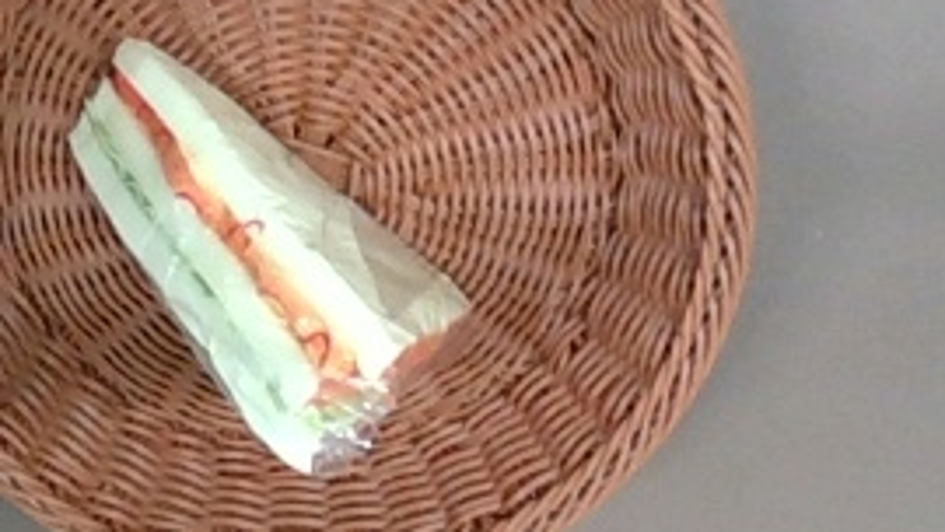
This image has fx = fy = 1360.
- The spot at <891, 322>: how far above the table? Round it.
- 0 in
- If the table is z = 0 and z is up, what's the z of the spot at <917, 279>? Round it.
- 0 in
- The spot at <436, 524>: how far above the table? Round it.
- 2 in
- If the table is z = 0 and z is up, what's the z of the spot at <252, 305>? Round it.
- 4 in
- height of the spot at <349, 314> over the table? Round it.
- 4 in
